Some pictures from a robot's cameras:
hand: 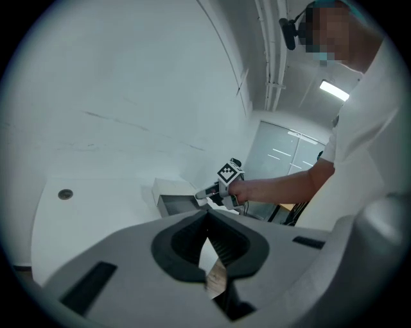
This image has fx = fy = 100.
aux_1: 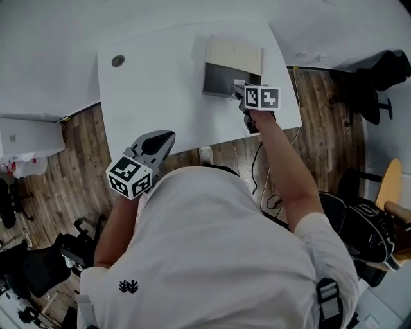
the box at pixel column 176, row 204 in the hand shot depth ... 45.5 cm
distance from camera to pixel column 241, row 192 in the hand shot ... 30.2 cm
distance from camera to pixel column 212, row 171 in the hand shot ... 143.9 cm
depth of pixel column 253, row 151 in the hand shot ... 201.8 cm
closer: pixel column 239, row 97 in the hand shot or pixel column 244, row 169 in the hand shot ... Pixel column 239, row 97 in the hand shot
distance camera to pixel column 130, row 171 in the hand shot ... 46.5 cm
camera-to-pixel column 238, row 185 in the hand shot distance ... 30.6 cm
